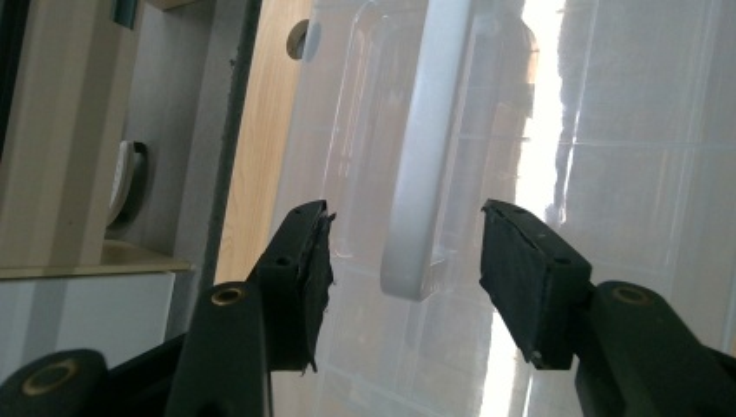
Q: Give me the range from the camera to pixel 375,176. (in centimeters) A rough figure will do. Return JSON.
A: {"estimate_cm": 37}
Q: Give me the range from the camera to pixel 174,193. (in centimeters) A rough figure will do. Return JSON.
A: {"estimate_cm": 159}
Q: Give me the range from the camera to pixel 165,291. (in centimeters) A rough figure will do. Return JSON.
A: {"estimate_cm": 140}
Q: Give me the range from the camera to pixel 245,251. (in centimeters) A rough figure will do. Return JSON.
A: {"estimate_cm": 46}
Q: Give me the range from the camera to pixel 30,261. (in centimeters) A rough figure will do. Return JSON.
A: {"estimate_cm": 108}
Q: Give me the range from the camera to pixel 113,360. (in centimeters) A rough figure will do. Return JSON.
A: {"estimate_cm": 127}
